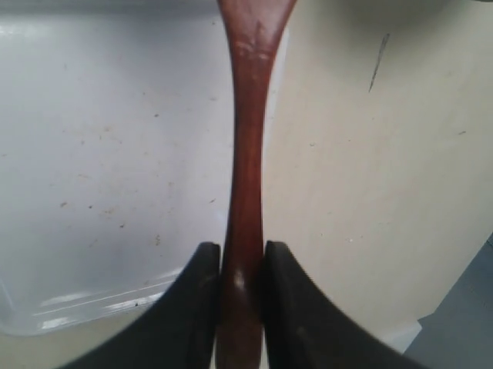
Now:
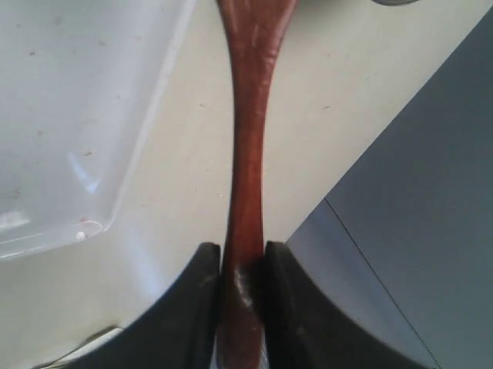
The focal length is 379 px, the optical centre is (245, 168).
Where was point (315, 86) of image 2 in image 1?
[442, 109]
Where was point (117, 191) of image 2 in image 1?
hidden
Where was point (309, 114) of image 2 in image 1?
[441, 142]
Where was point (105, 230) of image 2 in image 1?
hidden
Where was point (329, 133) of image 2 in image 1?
[474, 162]
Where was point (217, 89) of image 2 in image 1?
[326, 126]
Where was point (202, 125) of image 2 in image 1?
[317, 165]
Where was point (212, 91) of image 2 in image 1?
[320, 128]
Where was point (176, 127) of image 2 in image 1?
[289, 169]
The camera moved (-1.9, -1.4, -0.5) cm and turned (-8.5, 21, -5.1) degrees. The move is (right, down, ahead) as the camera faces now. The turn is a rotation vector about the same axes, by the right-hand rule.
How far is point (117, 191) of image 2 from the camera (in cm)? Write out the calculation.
Match in image 1: hidden, so can't triangulate
Depth ≈ 31.8 cm
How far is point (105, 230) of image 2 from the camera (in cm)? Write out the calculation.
Match in image 1: hidden, so can't triangulate
Depth ≈ 36.3 cm
